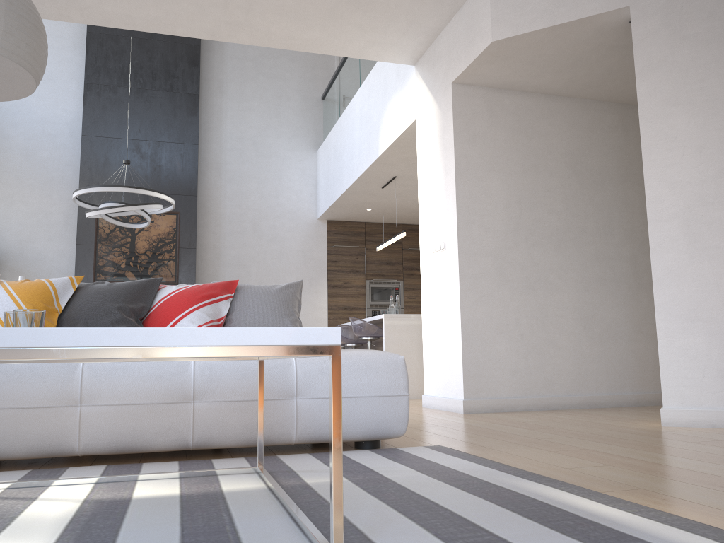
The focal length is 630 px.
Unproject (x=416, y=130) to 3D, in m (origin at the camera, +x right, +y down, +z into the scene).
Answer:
(0.48, -1.24, 5.53)

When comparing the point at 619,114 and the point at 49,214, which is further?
the point at 49,214

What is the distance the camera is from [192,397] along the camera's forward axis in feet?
8.14

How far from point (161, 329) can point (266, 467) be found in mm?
1291

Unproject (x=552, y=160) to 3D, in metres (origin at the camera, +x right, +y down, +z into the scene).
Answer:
(1.52, -0.89, 5.00)

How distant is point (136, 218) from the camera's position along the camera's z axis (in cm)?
833

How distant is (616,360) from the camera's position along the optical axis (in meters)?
4.91

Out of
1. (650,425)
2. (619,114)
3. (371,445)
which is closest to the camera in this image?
(371,445)

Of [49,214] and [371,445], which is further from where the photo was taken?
[49,214]

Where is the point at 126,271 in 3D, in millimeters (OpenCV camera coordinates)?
(-3083, -5, 8197)

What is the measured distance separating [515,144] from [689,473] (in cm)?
331

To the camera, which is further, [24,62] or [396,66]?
[396,66]

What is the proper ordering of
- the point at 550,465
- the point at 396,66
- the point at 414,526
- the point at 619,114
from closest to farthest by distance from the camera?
the point at 414,526
the point at 550,465
the point at 619,114
the point at 396,66

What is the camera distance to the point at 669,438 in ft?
9.64

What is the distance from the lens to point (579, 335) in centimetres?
485

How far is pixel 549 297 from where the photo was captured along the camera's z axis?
4820 mm

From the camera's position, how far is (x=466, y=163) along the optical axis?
4778mm

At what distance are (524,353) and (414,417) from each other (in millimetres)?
1034

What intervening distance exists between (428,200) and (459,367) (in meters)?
1.45

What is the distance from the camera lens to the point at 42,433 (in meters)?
2.31

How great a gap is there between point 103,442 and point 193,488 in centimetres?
67

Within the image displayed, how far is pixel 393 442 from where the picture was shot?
2.97m

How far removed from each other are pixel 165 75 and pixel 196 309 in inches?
259
